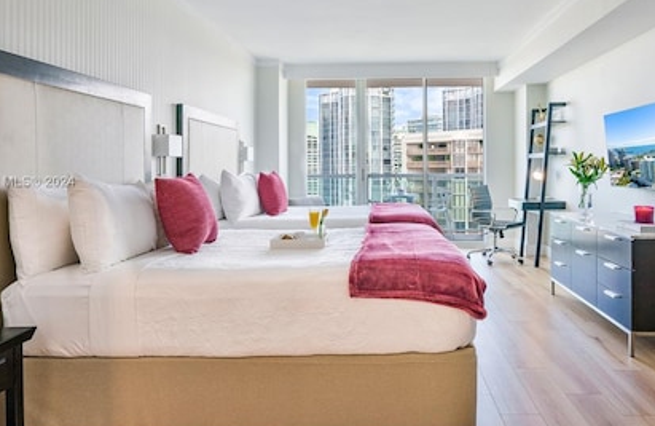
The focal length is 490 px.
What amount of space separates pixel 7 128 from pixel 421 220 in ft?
9.67

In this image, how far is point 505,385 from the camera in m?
2.74

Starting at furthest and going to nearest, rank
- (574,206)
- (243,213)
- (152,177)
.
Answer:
(574,206) → (243,213) → (152,177)

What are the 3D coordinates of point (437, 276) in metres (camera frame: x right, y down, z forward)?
(0.49, 0.28, 2.13)

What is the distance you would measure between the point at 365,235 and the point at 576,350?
5.30 feet

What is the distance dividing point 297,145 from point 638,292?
5.30m

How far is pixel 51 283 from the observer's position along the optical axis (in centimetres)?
232

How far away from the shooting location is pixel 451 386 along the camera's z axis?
2.13 m

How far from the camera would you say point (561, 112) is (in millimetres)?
5689

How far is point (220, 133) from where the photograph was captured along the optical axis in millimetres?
5205

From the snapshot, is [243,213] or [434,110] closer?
[243,213]

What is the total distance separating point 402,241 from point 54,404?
1774 millimetres

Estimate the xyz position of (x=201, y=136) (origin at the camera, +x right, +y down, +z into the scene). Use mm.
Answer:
(-1156, -728, 4704)

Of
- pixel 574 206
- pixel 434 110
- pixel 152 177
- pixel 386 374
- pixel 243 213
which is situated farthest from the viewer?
pixel 434 110

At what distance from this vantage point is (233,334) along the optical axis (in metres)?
2.22

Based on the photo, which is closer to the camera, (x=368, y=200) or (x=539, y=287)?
(x=539, y=287)

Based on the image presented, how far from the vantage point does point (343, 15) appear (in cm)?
457

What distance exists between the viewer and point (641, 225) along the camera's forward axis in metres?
3.11

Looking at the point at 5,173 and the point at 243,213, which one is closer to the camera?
the point at 5,173

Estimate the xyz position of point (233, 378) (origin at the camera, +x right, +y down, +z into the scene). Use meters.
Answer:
(-0.40, 0.71, 2.24)

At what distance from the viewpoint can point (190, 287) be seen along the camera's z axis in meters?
2.25

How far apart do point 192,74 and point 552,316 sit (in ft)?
12.4

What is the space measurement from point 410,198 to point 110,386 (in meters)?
5.57
